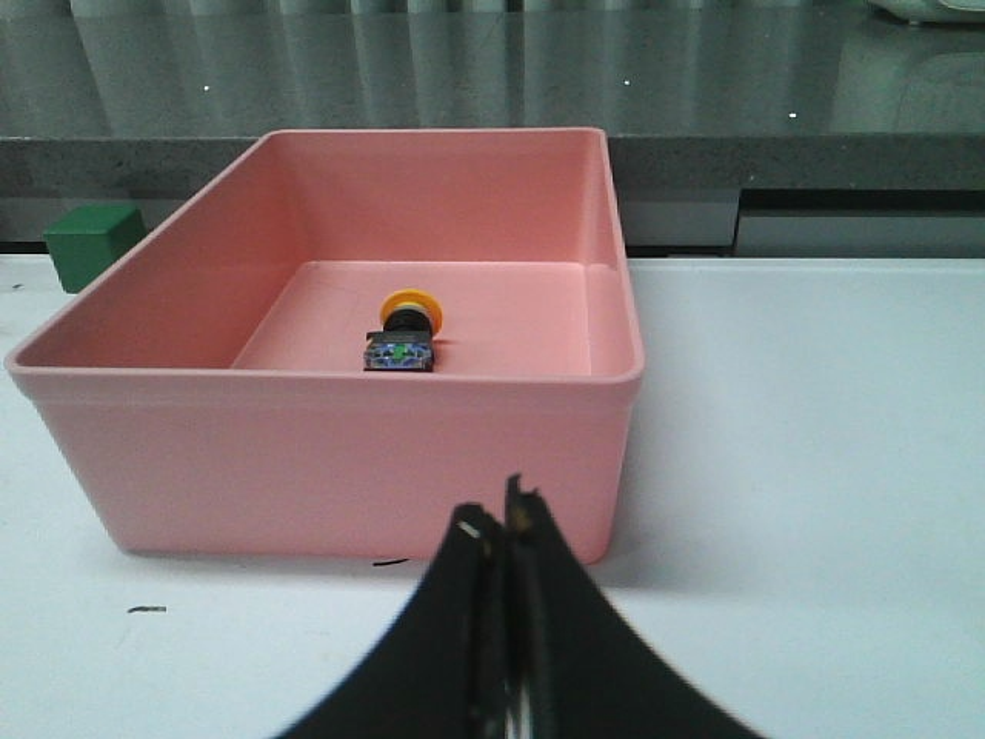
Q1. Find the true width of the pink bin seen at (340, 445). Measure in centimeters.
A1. about 23.7 centimeters

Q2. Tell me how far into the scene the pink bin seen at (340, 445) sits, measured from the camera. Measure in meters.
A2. about 0.288 meters

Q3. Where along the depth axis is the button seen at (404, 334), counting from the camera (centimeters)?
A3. about 42.8 centimeters

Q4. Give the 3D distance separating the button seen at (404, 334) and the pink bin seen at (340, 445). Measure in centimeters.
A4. about 14.7 centimeters

